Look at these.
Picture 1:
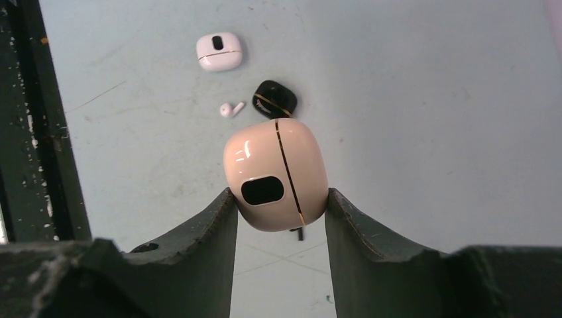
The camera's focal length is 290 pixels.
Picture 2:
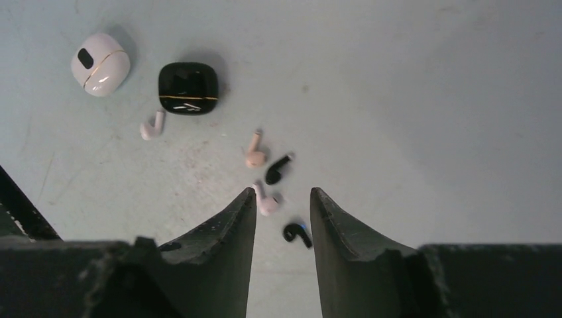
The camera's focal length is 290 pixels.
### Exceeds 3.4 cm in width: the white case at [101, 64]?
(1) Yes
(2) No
(1) Yes

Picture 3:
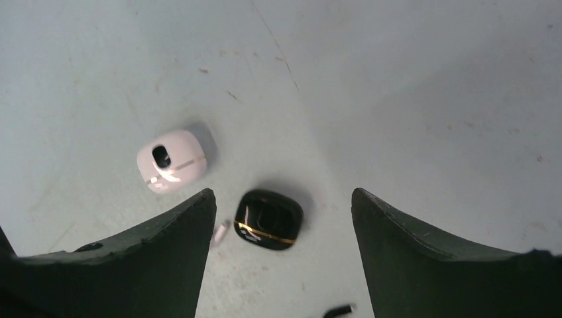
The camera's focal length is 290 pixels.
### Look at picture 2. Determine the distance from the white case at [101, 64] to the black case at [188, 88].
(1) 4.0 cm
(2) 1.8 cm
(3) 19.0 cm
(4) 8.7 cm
(4) 8.7 cm

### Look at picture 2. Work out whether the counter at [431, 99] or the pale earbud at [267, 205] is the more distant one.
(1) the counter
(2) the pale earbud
(2) the pale earbud

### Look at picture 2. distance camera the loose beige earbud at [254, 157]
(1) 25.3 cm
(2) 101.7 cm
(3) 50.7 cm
(1) 25.3 cm

